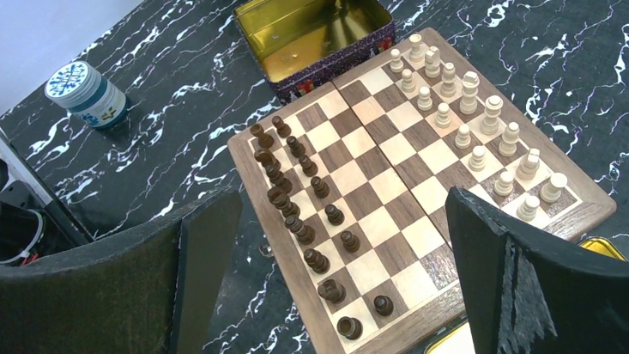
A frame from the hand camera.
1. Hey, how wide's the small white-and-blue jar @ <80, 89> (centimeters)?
6.3 cm
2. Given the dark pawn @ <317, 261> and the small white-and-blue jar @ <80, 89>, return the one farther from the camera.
the small white-and-blue jar
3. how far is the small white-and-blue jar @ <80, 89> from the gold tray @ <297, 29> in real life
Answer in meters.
0.292 m
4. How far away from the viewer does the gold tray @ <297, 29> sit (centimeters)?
53.4 cm
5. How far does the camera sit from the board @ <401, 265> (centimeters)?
32.8 cm
